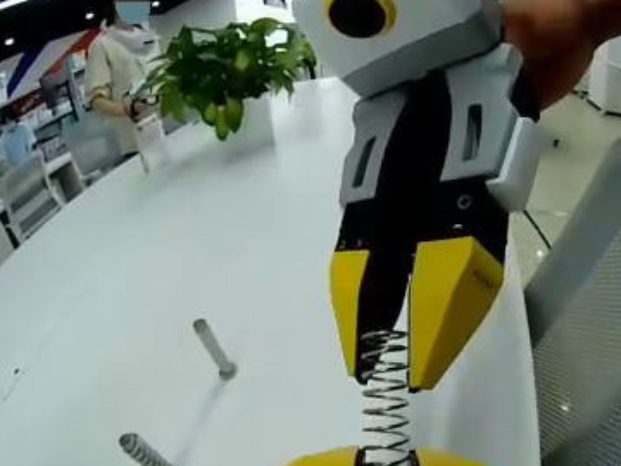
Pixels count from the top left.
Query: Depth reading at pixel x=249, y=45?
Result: 67.6 cm
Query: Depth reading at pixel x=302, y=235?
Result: 44.9 cm
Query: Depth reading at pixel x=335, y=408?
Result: 23.5 cm
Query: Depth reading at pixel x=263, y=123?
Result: 81.2 cm
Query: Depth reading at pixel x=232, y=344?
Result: 31.6 cm
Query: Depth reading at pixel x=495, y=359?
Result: 23.2 cm
